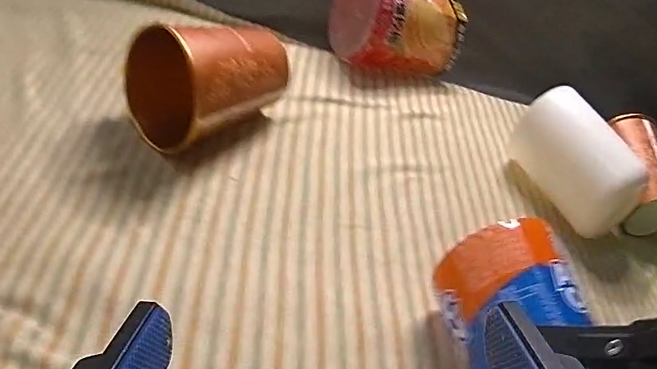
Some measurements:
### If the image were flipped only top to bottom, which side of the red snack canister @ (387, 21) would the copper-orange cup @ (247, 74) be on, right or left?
left

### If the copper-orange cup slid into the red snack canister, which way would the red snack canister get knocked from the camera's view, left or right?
right

